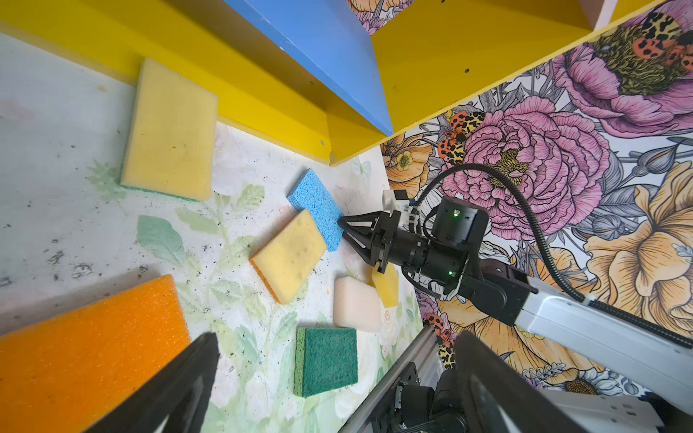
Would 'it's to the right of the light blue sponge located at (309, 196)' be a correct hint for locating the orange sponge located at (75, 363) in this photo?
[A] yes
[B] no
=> [B] no
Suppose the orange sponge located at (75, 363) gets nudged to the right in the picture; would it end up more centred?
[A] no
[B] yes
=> [B] yes
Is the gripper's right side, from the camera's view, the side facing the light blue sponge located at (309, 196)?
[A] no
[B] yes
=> [A] no
